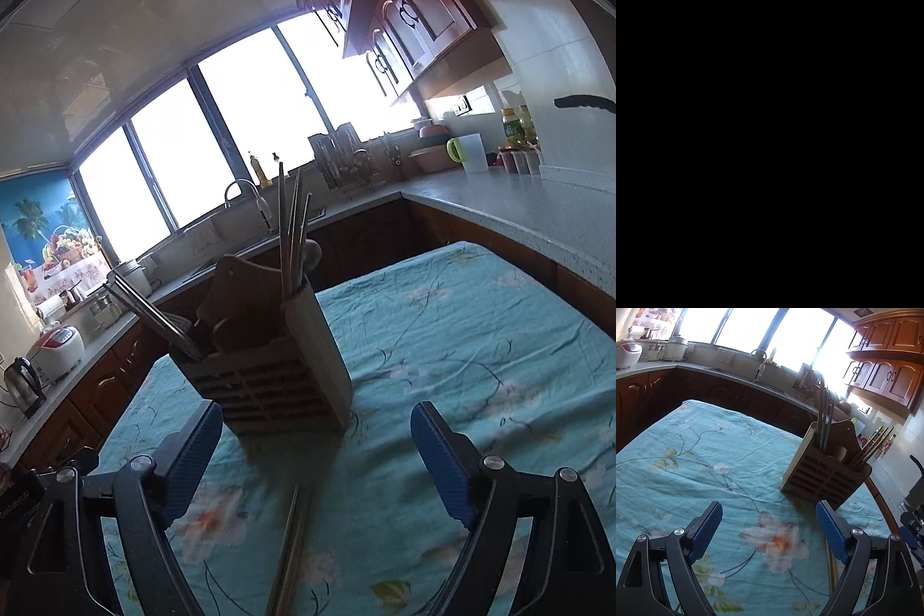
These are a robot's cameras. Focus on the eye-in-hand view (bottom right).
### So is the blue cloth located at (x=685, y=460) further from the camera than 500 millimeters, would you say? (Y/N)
N

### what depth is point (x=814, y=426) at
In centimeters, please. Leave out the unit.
25.3

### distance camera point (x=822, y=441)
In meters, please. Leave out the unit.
0.237

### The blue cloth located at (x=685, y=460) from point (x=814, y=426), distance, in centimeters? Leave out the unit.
25.1

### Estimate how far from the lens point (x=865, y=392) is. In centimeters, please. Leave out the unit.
119.2

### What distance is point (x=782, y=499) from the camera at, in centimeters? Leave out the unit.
28.0

